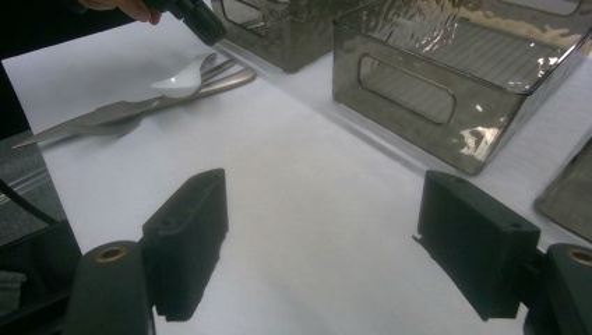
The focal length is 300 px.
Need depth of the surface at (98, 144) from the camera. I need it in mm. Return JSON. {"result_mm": 277}
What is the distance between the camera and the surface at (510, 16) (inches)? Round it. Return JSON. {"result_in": 14}
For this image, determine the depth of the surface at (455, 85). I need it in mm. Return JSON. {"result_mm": 197}
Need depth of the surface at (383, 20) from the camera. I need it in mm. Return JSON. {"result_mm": 295}
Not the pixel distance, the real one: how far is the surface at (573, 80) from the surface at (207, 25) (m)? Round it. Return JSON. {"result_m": 0.38}
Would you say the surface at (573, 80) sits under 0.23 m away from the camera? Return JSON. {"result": false}
